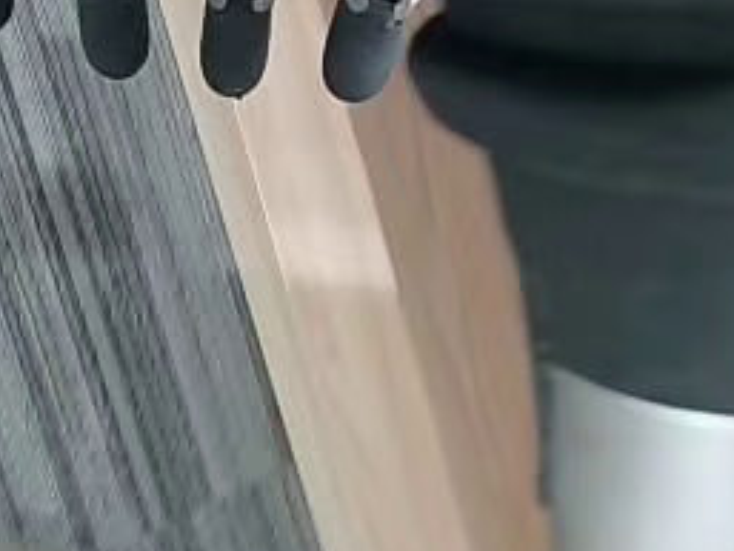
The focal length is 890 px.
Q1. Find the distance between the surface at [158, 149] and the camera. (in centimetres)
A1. 70.4

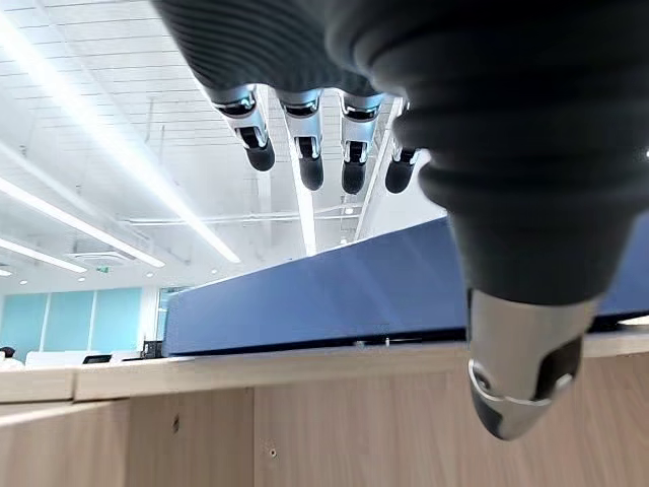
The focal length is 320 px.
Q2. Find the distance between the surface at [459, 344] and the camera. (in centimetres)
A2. 17.0

